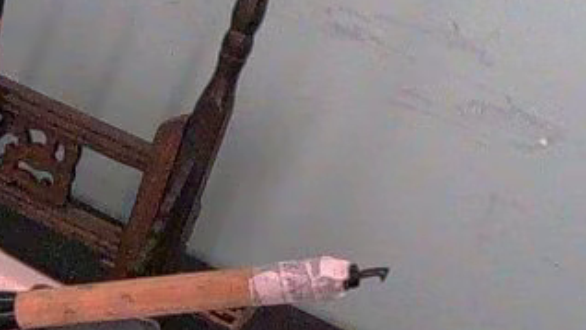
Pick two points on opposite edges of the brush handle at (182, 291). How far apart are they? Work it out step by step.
Physical size ≈ 11.4 cm
Edges: (16, 308), (352, 275)
Apparent size = √((352 - 16)² + (308 - 275)²) = 338 px
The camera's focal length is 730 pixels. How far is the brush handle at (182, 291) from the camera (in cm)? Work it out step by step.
Depth = focal length · physical size / apparent size = 730 · 11.4 / 338 = 24.6 cm
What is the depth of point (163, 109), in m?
0.439
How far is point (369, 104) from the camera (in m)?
0.402
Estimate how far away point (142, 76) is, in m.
0.435
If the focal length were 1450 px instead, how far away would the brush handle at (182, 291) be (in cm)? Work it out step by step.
Depth = focal length · physical size / apparent size = 1450 · 11.4 / 338 = 48.9 cm
